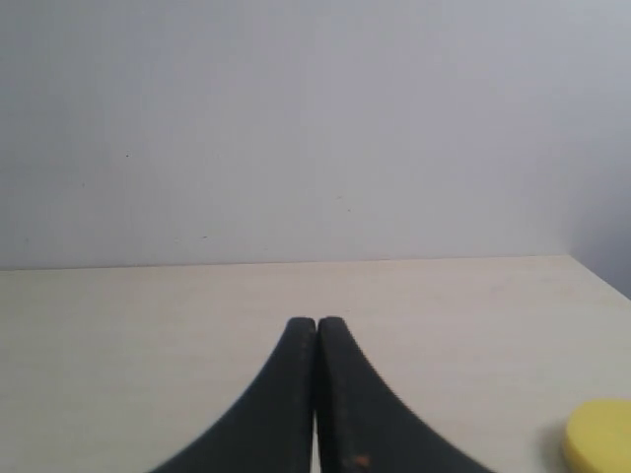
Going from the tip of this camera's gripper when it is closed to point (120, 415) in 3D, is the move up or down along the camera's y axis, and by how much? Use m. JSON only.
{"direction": "down", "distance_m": 0.137}

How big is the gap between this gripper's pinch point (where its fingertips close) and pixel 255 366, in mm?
378

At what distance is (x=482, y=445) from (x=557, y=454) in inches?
2.15

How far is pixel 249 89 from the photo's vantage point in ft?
2.010

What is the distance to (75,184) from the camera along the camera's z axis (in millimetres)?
653

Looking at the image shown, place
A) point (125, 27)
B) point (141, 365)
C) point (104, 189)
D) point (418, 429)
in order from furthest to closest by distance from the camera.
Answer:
point (104, 189), point (125, 27), point (141, 365), point (418, 429)

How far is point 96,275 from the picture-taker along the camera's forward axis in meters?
0.667

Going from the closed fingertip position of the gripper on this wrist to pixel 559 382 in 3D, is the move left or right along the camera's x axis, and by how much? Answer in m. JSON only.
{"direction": "right", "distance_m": 0.225}

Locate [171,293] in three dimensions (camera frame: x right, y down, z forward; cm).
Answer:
(-18.1, 9.7, 61.7)

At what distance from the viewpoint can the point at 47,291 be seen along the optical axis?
0.627m

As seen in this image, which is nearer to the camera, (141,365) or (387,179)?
(141,365)

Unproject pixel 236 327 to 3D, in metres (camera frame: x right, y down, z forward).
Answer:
(-0.086, 0.123, 0.540)

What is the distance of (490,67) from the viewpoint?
0.611 m

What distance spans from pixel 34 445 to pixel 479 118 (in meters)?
0.589

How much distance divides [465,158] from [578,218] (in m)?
0.193

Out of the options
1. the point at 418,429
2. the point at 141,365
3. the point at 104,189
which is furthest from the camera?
the point at 104,189

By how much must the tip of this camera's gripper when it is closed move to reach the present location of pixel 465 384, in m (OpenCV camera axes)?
(0.139, 0.122, 0.328)

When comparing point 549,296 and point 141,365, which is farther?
point 549,296

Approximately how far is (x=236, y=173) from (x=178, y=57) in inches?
6.30

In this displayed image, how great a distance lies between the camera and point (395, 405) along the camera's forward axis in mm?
79

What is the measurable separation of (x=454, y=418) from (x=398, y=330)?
0.132 metres

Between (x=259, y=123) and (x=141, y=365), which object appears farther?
(x=259, y=123)

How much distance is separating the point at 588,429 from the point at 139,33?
597 mm

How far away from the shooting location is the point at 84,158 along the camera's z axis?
25.21 inches

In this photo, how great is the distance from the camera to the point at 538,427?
39.9 centimetres

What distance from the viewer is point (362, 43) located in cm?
59.5

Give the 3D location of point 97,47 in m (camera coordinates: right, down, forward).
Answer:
(-0.260, -0.203, 0.589)
